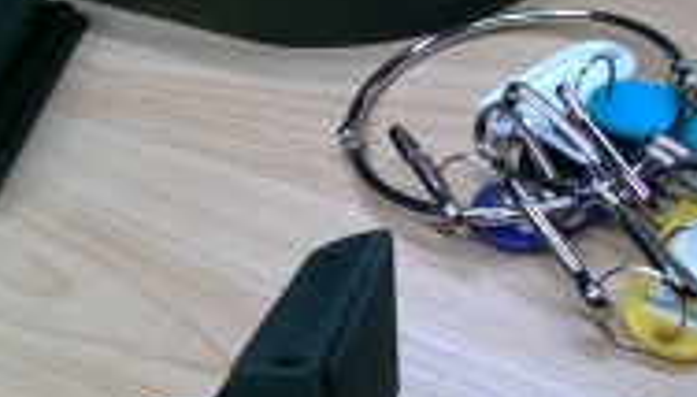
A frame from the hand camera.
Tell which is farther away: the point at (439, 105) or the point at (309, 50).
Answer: the point at (309, 50)
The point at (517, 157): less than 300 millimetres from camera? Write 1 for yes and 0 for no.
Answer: 1
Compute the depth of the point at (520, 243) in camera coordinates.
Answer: approx. 166 millimetres
